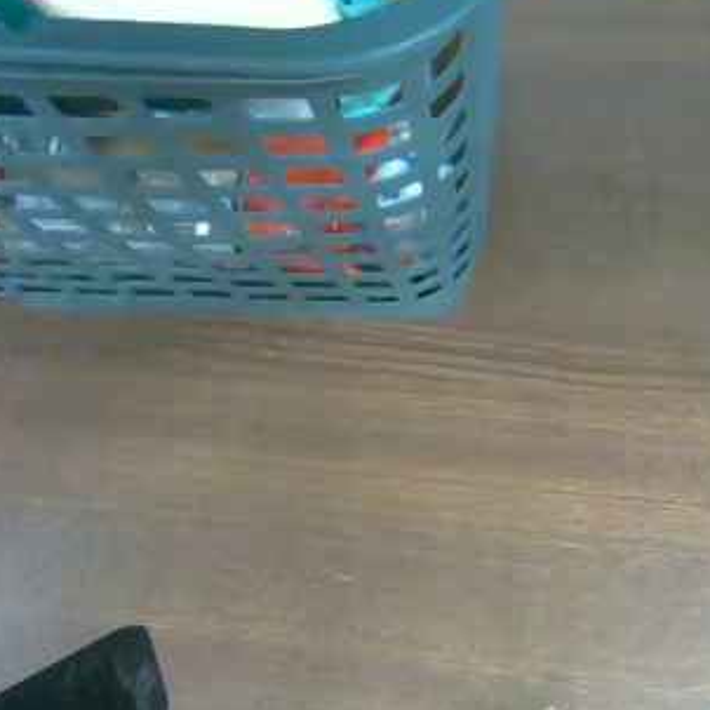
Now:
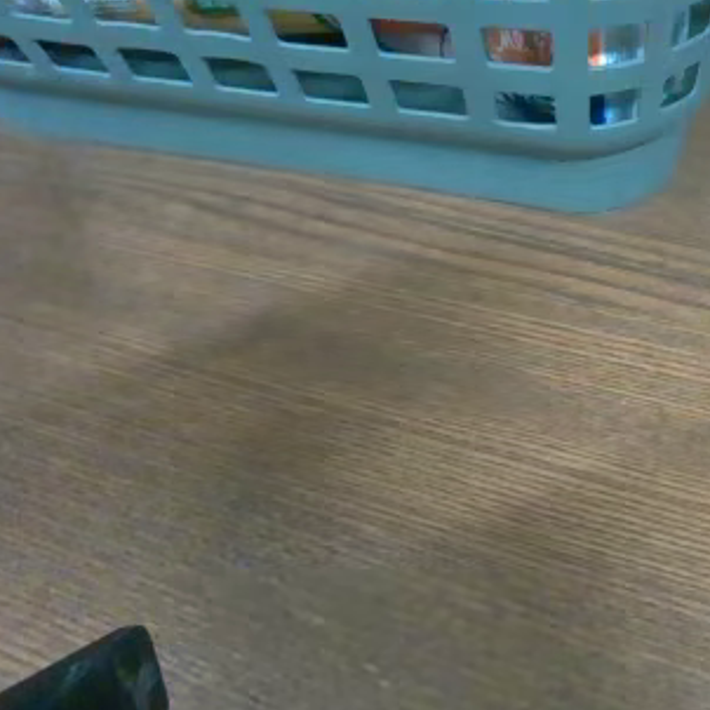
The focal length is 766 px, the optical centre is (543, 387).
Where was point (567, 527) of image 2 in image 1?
[449, 510]
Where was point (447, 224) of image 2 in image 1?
[347, 339]
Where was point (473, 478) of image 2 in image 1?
[399, 494]
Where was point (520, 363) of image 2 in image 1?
[409, 425]
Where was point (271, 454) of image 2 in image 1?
[294, 502]
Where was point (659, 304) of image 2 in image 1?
[475, 374]
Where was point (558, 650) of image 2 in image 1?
[455, 567]
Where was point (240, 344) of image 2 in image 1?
[253, 442]
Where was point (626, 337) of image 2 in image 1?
[460, 398]
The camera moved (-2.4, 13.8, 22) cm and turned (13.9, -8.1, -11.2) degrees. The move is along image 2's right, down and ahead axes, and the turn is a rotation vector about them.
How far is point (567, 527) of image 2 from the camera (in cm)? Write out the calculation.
In image 1: (449, 510)
Lens distortion: small
With the camera's turn undone = (449, 510) rotated by (-13.9, 8.1, 11.2) degrees = (513, 697)
Parallax in y = 697 - 527 = 170 px
Pixels from centre = 697 - 387 = 310 px
Depth = (focal length × move down - pixels from centre × move ahead) / parallax = (766 × 13.8 - 310 × 22) / 170 = (10570.8 - 6820) / 170 = 3750.8 / 170 = 22.1 cm
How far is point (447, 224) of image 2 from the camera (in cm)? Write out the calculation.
In image 1: (347, 339)
Lens distortion: small
With the camera's turn undone = (347, 339) rotated by (-13.9, 8.1, 11.2) degrees = (452, 498)
Parallax in y = 498 - 224 = 274 px
Pixels from centre = 498 - 387 = 111 px
Depth = (focal length × move down - pixels from centre × move ahead) / parallax = (766 × 13.8 - 111 × 22) / 274 = (10570.8 - 2442) / 274 = 8128.8 / 274 = 29.7 cm
